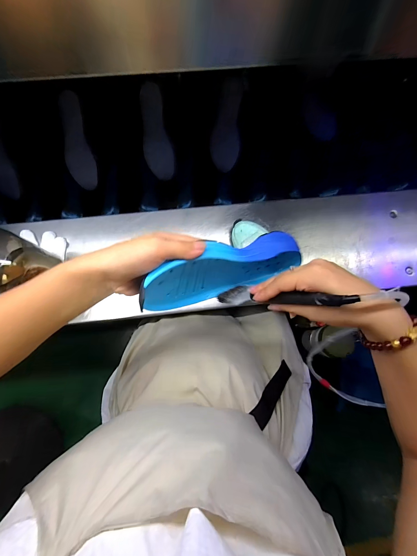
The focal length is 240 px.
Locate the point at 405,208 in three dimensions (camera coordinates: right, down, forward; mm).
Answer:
(462, -162, 568)

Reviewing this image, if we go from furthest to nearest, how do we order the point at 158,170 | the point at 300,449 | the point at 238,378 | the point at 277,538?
1. the point at 158,170
2. the point at 300,449
3. the point at 238,378
4. the point at 277,538

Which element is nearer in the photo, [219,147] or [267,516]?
[267,516]

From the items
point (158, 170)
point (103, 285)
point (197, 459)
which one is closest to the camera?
point (197, 459)

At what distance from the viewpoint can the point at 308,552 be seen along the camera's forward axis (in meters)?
0.148

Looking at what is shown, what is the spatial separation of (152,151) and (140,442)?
2.003 ft

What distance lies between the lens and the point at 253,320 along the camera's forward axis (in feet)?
1.844

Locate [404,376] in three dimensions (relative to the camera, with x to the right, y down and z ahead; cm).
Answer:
(19.3, 9.7, 23.9)

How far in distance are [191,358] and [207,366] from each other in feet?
0.093

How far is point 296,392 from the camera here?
0.483m

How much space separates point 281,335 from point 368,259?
263 millimetres

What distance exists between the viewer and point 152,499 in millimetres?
147

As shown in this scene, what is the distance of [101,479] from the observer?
172 mm

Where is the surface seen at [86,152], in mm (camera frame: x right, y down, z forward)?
(-294, -302, 585)

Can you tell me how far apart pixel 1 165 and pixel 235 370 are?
27.84 inches

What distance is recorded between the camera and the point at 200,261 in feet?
0.937

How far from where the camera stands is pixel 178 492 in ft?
0.498

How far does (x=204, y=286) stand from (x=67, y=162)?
523 mm

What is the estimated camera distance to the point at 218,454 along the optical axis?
194 mm

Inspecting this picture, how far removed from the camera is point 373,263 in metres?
0.545

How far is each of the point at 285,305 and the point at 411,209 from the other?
522mm

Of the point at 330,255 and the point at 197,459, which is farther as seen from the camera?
the point at 330,255
